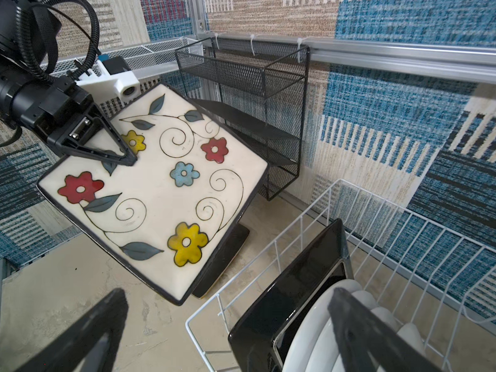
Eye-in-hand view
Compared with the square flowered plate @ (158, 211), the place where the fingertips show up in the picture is lower.
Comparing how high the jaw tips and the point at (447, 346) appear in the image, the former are higher.
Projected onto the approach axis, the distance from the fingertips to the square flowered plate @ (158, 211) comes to 6.3 inches.
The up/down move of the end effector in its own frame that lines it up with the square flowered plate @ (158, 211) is 2.3 inches down.
